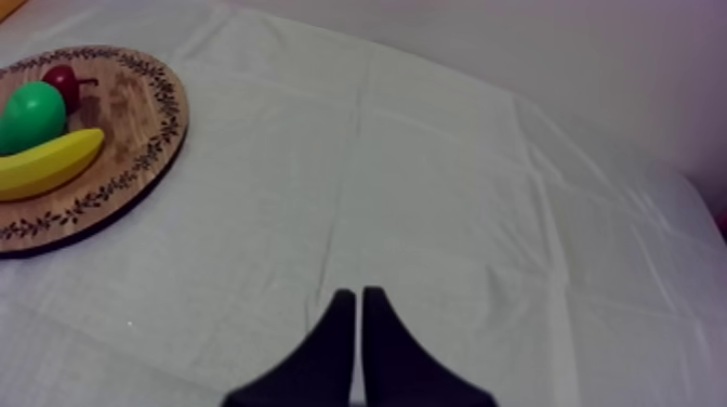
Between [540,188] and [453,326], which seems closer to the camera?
[453,326]

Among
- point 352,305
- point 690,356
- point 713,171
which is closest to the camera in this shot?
point 352,305

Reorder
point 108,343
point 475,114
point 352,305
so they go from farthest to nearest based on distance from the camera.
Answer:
point 475,114 → point 108,343 → point 352,305

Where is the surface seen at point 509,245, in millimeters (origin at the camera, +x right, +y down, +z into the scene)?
(125, 38, 381)

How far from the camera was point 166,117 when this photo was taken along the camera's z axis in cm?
36.7

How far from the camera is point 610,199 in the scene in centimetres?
49.7

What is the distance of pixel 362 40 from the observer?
0.602m

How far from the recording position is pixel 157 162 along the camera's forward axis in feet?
1.064

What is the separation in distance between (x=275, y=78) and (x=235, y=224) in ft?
0.755

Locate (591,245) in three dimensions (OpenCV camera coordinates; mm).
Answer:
(237, 44, 419)

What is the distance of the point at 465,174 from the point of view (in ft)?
1.445

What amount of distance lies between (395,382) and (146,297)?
0.253 metres

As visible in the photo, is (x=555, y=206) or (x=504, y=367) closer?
(x=504, y=367)

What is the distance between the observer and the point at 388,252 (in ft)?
1.109

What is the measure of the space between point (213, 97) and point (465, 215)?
11.48 inches

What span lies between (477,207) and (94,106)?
41.1 cm

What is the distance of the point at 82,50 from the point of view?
41.3 centimetres

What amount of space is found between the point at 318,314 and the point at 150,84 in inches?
12.28

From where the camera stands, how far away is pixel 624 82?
57.8 cm

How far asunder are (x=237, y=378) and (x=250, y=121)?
0.263 metres

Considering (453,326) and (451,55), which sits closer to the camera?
(453,326)

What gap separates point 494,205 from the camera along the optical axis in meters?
0.418

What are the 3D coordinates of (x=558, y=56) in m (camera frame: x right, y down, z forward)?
(0.280, -0.227, 0.572)
